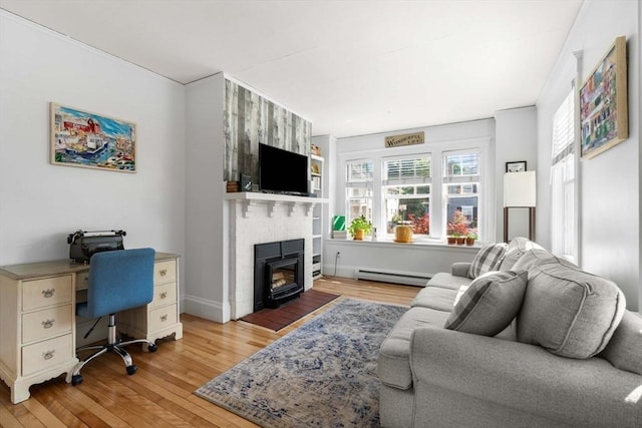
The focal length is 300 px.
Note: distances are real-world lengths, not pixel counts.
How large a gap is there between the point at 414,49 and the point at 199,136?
2.39 meters

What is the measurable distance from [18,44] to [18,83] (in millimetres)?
296

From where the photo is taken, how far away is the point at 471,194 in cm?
471

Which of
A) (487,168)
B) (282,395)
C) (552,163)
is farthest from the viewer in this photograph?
(487,168)

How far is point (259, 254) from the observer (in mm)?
3500

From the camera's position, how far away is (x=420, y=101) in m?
3.86

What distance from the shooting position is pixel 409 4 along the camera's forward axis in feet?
6.81

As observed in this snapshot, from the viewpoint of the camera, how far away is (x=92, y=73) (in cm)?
267

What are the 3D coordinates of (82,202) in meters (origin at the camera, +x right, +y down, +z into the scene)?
(-2.08, -0.10, 2.59)

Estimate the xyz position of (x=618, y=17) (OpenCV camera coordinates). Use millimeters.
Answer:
(1562, -1032, 1559)

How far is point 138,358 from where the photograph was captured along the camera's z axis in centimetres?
239

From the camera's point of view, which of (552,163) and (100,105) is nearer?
(100,105)

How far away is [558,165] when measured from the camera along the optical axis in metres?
3.01

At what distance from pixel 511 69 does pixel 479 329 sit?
2830 millimetres

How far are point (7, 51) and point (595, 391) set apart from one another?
12.9 feet

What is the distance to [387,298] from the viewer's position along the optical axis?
4094 mm

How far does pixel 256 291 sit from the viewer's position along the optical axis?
3467mm

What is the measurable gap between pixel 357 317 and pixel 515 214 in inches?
102

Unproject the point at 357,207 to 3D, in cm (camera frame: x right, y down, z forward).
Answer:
(70, -12, 569)

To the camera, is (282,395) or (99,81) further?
(99,81)

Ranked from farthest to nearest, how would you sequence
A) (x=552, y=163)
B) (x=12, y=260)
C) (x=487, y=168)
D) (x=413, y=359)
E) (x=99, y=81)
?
(x=487, y=168)
(x=552, y=163)
(x=99, y=81)
(x=12, y=260)
(x=413, y=359)

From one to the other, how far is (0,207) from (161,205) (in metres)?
1.21

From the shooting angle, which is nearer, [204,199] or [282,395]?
[282,395]
